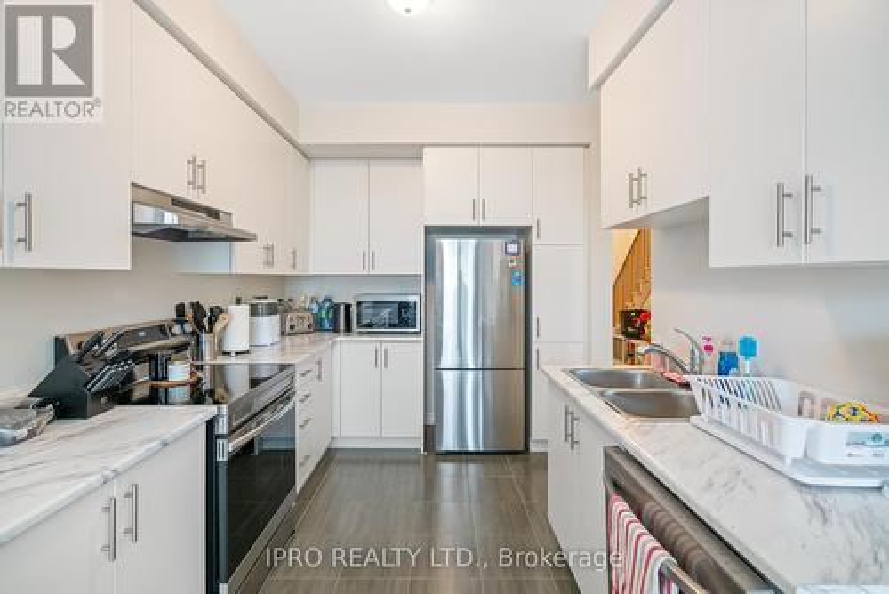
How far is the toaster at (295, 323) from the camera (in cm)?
367.2
